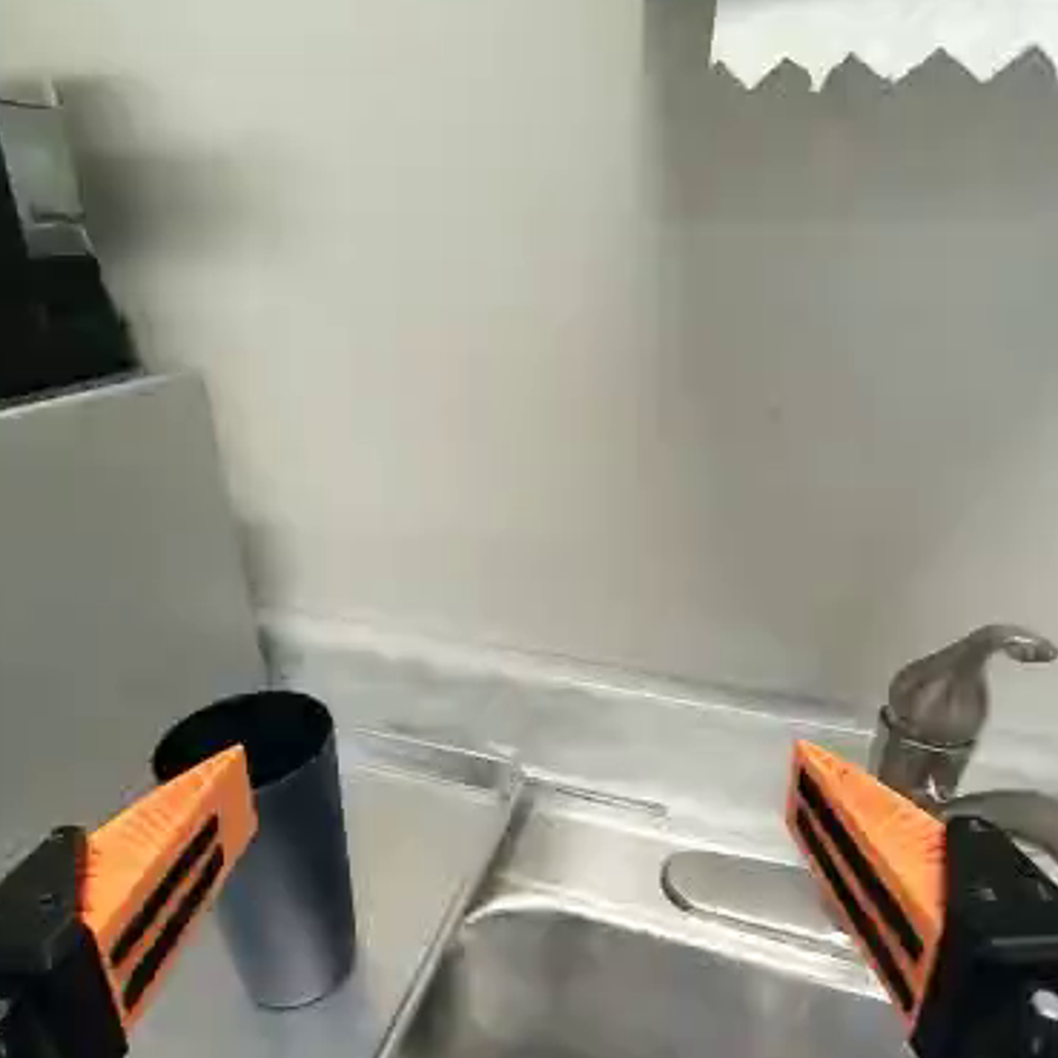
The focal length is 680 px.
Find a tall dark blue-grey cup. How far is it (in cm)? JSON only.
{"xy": [288, 901], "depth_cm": 35.3}
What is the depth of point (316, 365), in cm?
50.6
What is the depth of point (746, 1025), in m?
0.43
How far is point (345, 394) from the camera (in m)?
0.51
